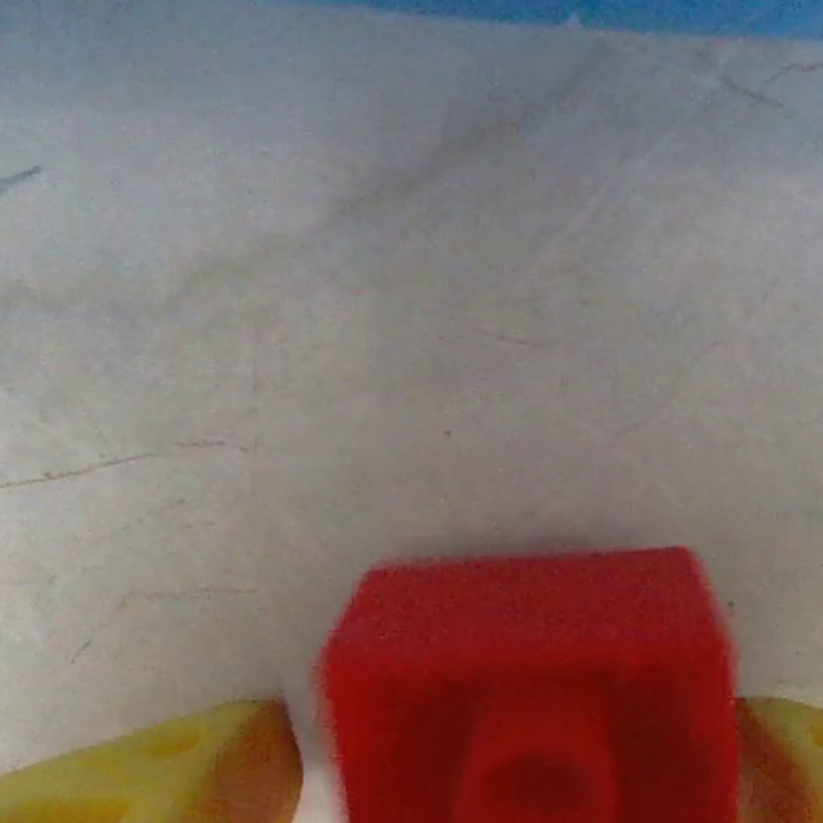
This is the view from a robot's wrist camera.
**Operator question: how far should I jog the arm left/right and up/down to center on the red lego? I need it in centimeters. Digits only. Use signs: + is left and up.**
[-0.2, +2.4]

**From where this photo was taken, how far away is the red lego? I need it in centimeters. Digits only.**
6.6

